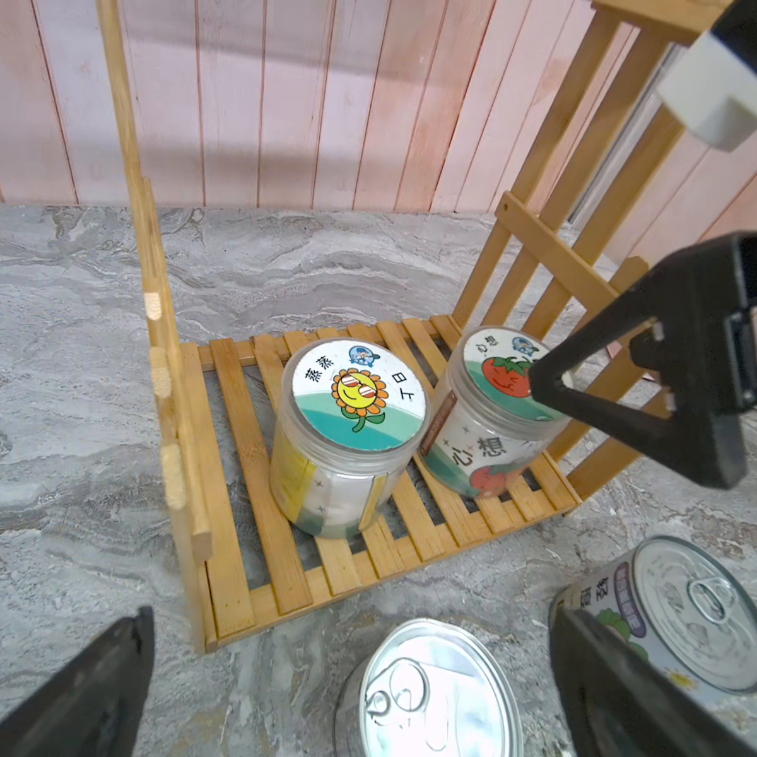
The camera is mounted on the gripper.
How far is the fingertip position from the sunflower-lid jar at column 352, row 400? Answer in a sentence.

The gap is 13.4 centimetres.

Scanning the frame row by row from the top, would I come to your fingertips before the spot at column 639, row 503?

No.

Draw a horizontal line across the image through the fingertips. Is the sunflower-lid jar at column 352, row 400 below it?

No.

